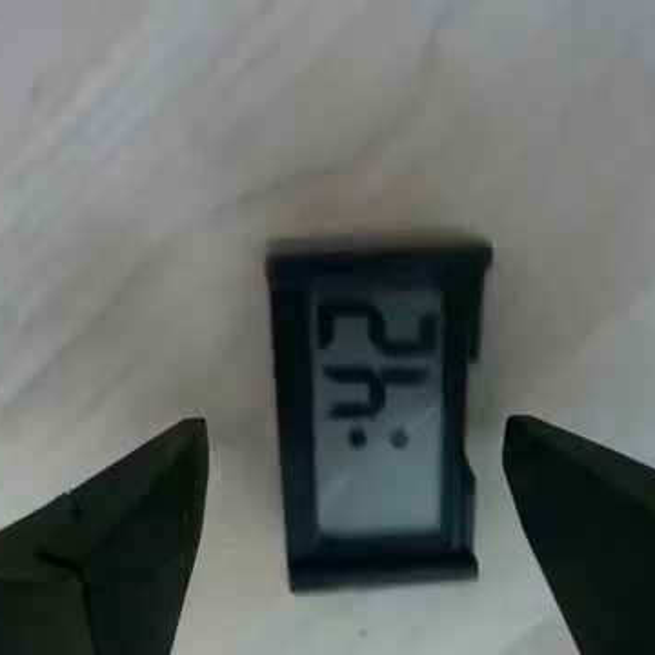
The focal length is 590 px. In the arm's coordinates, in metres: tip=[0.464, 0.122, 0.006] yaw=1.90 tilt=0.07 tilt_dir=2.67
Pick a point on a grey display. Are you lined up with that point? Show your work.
Grey display: pixel (379, 410)
Spot straight below the gripper: (353, 435)
Error right in the picture ≈ 0.003 m
Error up in the picture ≈ 0.008 m
Picture right, in the arm's axes = (cos(yaw), sin(yaw)) = (cos(1.90), sin(1.90)) = (-0.323, 0.946)
Picture up, in the arm's axes = (-sin(yaw), cos(yaw)) = (-0.946, -0.323)
Move = error right · picture right + error up · picture up = 0.003 · (-0.323, 0.946) + 0.008 · (-0.946, -0.323) = (-0.009, 0.000) m
Goal = tip + move = (0.464, 0.122) + (-0.009, 0.000) = (0.455, 0.122) m
Distance to move = √((-0.009)² + 0.000²) = 0.009 m
Lined up (within 0.02 m)? 0.009 < 0.02, so yes
